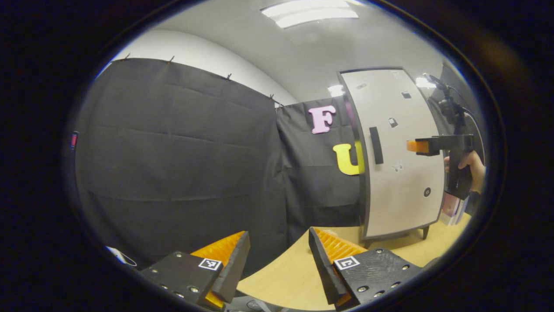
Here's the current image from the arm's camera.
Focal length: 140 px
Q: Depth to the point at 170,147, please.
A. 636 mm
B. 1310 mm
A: A.
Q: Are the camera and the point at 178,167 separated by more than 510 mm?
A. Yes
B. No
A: A.
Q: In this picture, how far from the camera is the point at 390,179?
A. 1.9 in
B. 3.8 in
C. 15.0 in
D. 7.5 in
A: C.
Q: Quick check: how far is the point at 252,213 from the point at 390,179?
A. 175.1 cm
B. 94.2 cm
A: B.
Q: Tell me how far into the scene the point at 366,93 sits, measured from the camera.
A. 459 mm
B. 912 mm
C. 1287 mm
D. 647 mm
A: A.
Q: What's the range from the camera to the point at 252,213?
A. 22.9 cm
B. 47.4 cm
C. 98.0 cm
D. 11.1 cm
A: C.
